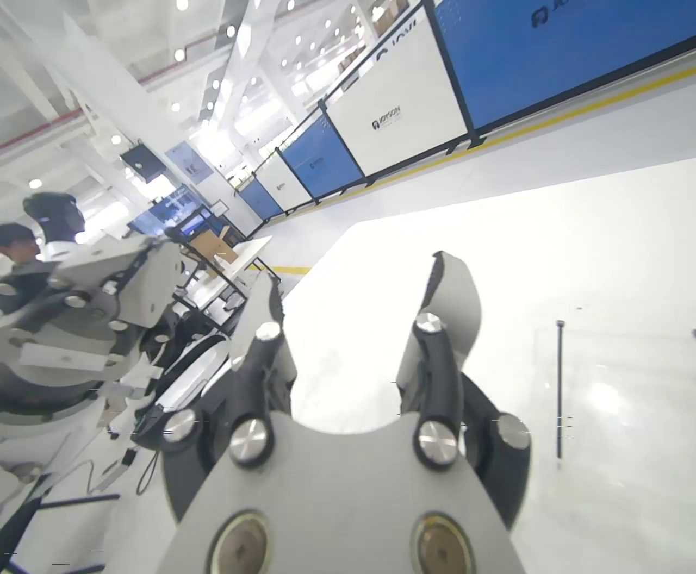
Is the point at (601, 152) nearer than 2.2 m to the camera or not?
yes

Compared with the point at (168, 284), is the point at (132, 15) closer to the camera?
no

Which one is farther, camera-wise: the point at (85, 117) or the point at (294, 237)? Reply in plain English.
The point at (85, 117) is deeper.

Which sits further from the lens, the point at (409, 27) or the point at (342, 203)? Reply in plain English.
I'd go with the point at (342, 203).

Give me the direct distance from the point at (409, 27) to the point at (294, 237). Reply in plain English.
roughly 2.27 m

